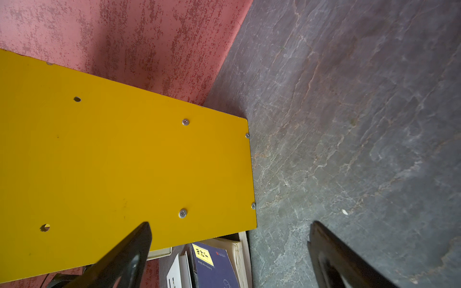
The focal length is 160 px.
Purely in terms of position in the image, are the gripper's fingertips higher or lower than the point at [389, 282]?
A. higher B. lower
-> A
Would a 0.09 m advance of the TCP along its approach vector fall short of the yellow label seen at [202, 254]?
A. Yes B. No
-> A
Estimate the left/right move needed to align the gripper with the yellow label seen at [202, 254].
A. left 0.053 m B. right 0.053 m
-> A
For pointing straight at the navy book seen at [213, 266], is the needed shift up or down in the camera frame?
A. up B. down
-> B
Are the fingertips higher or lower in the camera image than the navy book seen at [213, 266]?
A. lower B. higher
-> B
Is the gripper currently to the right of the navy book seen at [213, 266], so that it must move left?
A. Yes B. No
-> A
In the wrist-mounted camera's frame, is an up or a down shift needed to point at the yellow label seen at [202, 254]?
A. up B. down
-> B
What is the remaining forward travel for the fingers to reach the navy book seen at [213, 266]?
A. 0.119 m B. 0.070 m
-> A
